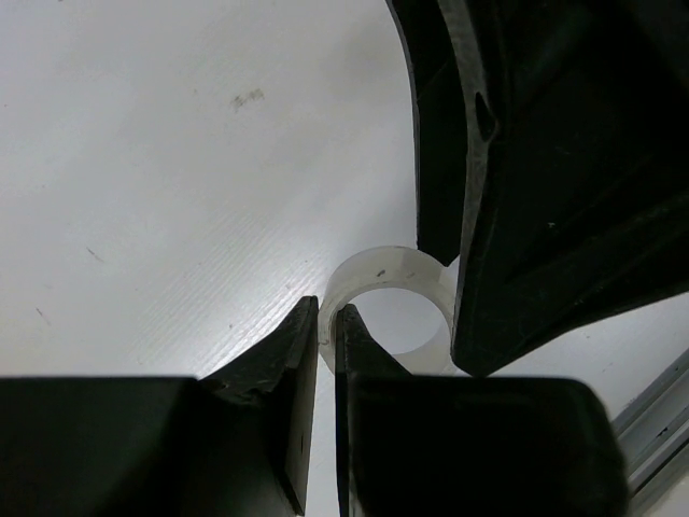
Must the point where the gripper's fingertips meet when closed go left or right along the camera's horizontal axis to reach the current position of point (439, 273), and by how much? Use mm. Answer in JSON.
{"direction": "right", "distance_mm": 37}

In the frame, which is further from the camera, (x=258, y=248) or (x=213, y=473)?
(x=258, y=248)

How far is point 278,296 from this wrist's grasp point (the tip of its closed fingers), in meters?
0.190

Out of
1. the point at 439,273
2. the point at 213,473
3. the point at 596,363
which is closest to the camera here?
the point at 213,473

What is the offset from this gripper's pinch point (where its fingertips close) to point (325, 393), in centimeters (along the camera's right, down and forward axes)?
(-0.9, 8.7, 18.3)

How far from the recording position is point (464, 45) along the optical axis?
69 millimetres

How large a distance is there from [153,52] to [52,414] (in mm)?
377

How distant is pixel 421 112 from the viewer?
0.454ft

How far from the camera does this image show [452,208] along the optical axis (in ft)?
0.518

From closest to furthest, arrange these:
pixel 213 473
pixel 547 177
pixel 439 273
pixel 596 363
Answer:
pixel 213 473, pixel 547 177, pixel 439 273, pixel 596 363

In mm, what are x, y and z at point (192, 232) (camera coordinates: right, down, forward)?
(-121, -24, 335)

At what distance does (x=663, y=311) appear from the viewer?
0.330 m

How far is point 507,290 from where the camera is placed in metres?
0.102

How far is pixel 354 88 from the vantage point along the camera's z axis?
33.4cm

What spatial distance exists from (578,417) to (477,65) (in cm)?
5.6

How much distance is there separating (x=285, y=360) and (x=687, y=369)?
14.92 inches

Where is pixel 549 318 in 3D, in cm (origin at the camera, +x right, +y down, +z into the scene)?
(5.2, 1.4, 10.7)

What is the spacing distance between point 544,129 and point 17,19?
1.415 feet

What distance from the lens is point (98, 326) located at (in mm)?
335

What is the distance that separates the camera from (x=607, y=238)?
0.090 metres

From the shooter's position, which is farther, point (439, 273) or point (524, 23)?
point (439, 273)

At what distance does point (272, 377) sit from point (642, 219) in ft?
0.264

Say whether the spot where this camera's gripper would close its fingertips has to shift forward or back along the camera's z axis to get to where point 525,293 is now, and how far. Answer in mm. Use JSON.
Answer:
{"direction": "back", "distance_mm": 47}

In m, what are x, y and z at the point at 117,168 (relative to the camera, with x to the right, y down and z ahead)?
(-0.181, -0.075, 0.336)

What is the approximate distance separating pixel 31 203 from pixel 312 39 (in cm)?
26.1

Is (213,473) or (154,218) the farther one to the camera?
(154,218)

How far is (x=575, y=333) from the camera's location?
33.1 centimetres
